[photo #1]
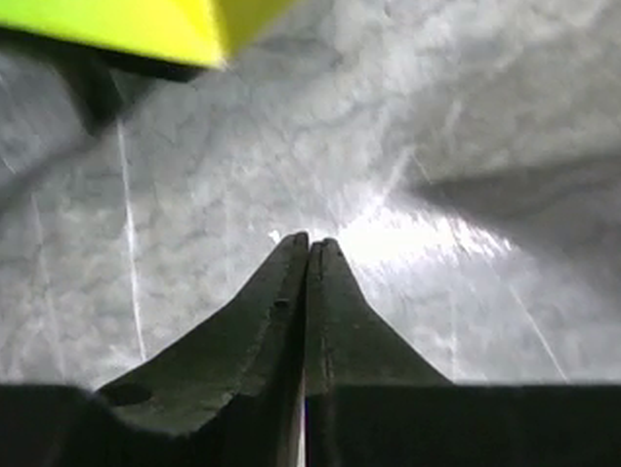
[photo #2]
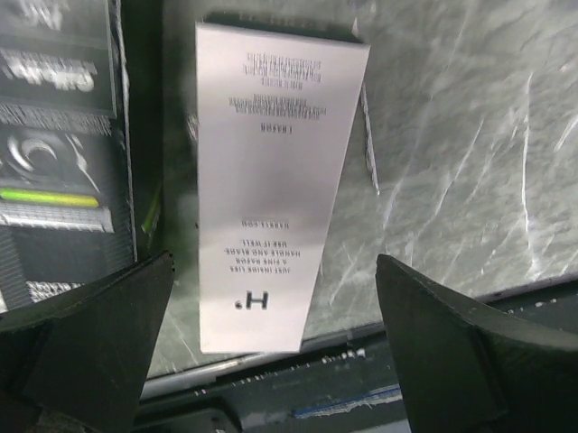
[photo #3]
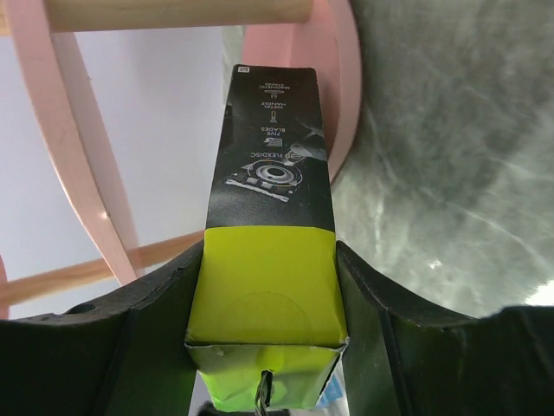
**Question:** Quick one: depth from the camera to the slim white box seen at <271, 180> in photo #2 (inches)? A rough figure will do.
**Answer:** 5 inches

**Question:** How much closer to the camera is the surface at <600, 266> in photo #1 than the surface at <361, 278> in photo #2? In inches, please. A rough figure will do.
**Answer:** 3 inches

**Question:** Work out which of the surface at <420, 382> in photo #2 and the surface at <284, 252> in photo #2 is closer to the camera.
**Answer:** The surface at <420, 382> in photo #2

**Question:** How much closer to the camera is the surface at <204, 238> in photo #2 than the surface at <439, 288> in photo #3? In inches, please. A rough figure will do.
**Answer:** 3 inches

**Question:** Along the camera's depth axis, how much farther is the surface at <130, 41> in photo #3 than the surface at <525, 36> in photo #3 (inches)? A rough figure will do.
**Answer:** 13 inches

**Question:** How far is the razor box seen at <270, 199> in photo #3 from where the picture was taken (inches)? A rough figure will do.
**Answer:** 5 inches

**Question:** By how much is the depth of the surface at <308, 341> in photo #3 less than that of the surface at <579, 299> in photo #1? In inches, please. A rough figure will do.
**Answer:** 2 inches

